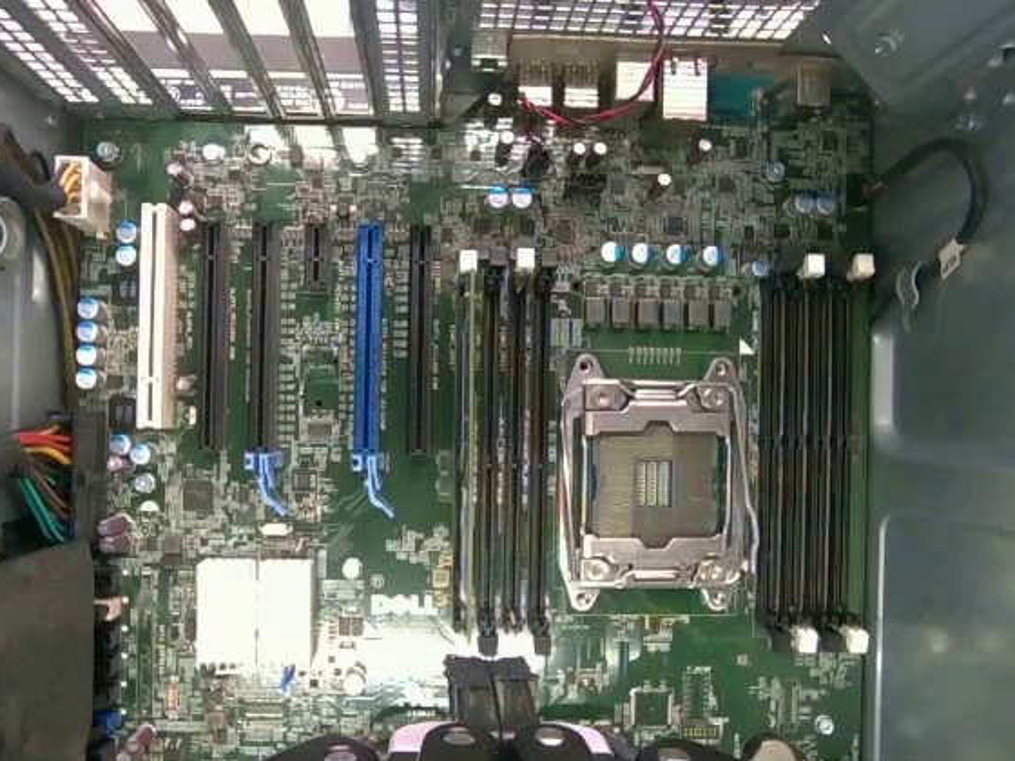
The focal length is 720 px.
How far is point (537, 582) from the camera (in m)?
0.287
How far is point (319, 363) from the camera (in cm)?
28.6
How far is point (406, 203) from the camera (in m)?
0.288
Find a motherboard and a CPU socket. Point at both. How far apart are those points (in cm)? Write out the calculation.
Motherboard: pixel (448, 392), depth: about 28.8 cm
CPU socket: pixel (658, 513), depth: about 28.8 cm
Gap in the image plane: about 9.8 cm
Depth gap = 28.8 - 28.8 = 0.0 cm
Distance = sqrt(gap in the image plane^2 + depth gap^2) = sqrt(9.8^2 + 0.0^2) = 9.8 cm
